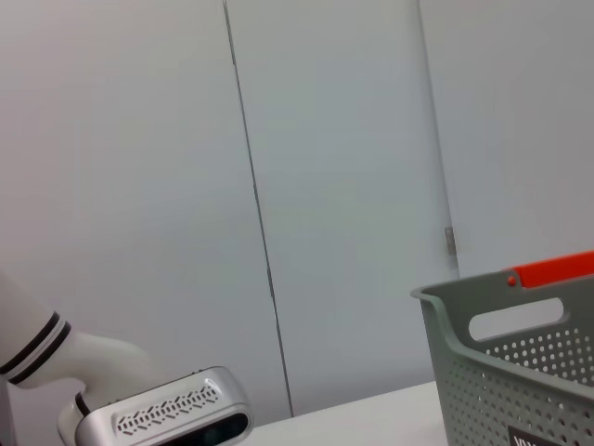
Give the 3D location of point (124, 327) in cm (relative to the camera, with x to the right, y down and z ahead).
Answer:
(-27.1, 15.6, 86.3)

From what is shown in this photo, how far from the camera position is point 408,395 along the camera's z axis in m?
0.822

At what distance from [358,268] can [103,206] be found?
1.329 feet

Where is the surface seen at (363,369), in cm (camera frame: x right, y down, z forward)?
(9.7, 23.2, 90.7)

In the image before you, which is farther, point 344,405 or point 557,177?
point 344,405

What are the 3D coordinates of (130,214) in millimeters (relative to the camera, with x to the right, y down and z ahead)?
(-262, -17, 859)

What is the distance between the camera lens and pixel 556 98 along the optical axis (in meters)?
0.688

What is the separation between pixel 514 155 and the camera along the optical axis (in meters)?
0.765

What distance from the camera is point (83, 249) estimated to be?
85.3cm

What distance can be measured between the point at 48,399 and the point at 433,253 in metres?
0.632

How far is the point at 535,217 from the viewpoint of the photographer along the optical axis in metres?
0.742

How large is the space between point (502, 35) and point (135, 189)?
0.568 m

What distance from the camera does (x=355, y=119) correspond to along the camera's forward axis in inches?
35.11

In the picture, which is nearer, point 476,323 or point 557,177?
point 557,177

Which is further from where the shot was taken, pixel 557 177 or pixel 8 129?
pixel 8 129

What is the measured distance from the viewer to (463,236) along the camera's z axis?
885mm

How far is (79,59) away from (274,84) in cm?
29.1

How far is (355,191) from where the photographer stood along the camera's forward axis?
89.6 centimetres

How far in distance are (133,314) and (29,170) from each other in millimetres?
263

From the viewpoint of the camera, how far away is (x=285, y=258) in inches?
34.95

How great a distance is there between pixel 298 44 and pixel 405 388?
57.1 cm
